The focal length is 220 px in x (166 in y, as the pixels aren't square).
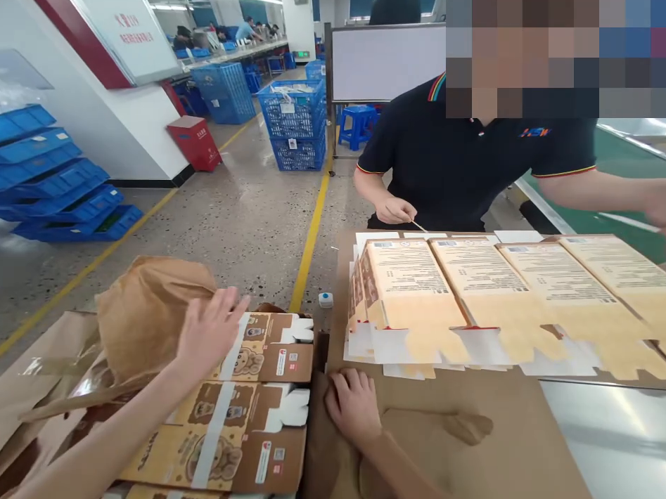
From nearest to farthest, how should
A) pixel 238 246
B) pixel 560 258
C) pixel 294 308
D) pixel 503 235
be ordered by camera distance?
pixel 560 258 → pixel 503 235 → pixel 294 308 → pixel 238 246

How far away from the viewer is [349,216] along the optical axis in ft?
5.703

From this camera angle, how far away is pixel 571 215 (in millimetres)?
671

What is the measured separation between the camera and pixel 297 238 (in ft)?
5.080

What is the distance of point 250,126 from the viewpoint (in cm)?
291.0

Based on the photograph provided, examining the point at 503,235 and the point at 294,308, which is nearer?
the point at 503,235

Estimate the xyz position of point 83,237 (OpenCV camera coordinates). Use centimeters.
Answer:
(-194.3, -12.3, 161.1)

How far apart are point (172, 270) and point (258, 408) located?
13.27 inches

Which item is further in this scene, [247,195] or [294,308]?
[247,195]

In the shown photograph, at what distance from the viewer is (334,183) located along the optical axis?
205.7 centimetres

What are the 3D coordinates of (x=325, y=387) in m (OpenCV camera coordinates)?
(-0.014, 0.318, 0.377)

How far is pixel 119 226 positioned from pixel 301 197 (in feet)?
4.915

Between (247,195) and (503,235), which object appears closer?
(503,235)

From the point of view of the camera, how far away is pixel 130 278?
350mm

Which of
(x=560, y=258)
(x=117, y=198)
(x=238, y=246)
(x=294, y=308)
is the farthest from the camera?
(x=117, y=198)

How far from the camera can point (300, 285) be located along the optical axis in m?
1.314

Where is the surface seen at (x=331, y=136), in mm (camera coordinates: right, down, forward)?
(-11, -1205, 1780)

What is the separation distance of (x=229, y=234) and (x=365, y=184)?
1.271 m

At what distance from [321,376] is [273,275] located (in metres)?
1.038

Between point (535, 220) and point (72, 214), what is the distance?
2.521m

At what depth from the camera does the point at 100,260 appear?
154.6 cm

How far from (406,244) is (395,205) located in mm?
310

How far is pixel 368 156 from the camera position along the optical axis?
2.236 feet
